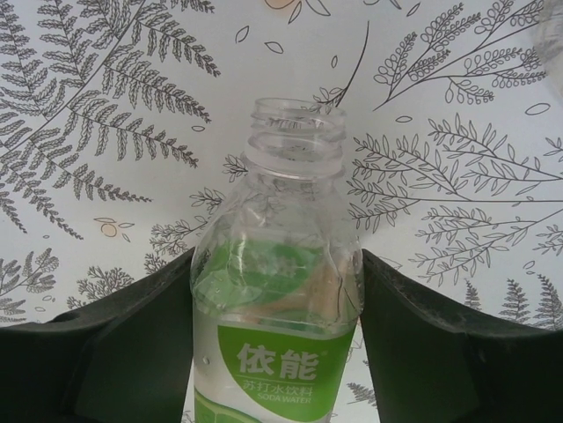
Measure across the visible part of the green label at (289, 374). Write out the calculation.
True size ≈ 3.8 cm
Edge pixels: (230, 372), (341, 376)
Apparent size = sqrt((341 - 230)^2 + (376 - 372)^2) = 111 px
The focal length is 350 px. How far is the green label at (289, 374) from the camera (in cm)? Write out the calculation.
Depth = focal length * true size / apparent size = 350 * 3.8 / 111 = 12.0 cm
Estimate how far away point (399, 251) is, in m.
0.15
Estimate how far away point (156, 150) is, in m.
0.14
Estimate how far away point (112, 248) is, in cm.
16.6
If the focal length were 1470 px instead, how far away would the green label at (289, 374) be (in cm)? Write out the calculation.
Depth = focal length * true size / apparent size = 1470 * 3.8 / 111 = 50.3 cm
